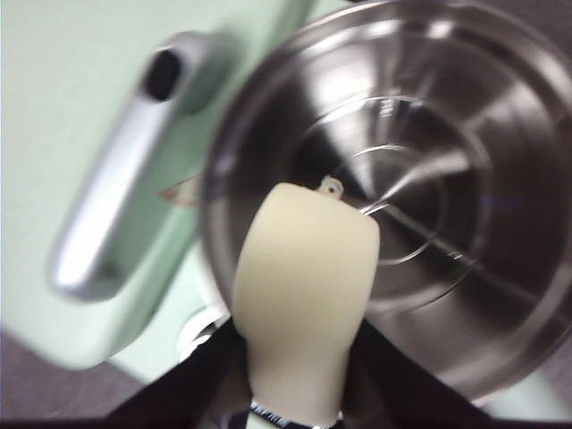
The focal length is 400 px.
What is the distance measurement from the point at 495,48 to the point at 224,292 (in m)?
0.139

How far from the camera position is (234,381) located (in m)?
0.089

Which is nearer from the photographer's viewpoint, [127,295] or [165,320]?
[127,295]

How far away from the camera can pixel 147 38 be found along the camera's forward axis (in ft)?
0.673

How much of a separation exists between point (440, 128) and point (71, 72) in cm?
18.9

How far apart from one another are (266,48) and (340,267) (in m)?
0.146

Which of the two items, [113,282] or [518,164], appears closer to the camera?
[518,164]

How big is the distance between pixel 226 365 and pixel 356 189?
13.4 centimetres

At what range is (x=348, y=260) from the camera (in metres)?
0.096

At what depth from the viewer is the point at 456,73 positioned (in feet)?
0.539

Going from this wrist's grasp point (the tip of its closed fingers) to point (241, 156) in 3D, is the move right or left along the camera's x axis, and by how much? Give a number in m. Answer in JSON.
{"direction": "left", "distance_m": 0.022}

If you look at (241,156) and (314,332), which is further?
(241,156)

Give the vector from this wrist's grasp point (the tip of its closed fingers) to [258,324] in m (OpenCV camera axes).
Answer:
(-0.009, -0.004, -0.030)

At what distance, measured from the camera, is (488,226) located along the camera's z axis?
0.189 m

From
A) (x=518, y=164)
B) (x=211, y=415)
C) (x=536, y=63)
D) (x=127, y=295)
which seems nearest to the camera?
(x=211, y=415)

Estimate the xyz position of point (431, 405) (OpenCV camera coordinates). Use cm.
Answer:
(2.3, 3.3, 6.9)

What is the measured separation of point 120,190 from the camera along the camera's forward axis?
0.582 feet

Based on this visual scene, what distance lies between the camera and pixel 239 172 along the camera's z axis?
16.8cm

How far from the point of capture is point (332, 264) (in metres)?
0.094

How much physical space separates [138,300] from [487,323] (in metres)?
0.177

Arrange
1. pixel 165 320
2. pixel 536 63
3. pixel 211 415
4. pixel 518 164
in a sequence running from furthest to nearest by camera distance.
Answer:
pixel 165 320 > pixel 518 164 > pixel 536 63 > pixel 211 415

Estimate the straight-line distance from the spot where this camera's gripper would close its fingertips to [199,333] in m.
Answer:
0.134

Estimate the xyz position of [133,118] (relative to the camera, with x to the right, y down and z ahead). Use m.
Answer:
(-0.068, -0.041, 0.173)

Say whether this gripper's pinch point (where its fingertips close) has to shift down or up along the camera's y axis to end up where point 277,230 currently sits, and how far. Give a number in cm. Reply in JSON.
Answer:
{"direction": "up", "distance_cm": 2.6}

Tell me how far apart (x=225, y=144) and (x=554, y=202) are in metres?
0.133

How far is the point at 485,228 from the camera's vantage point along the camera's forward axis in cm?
19.1

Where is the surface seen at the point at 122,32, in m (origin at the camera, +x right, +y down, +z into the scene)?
(-0.087, -0.092, 0.207)
